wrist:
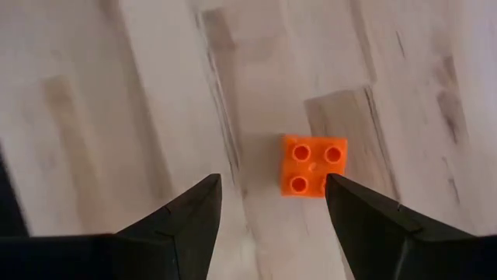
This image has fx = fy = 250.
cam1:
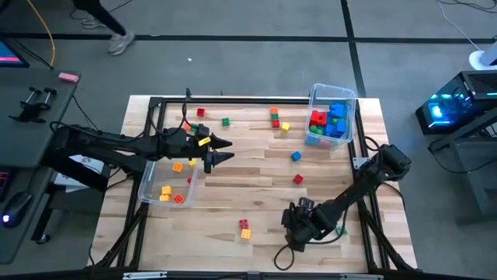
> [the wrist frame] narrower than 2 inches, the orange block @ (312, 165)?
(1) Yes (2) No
(1)
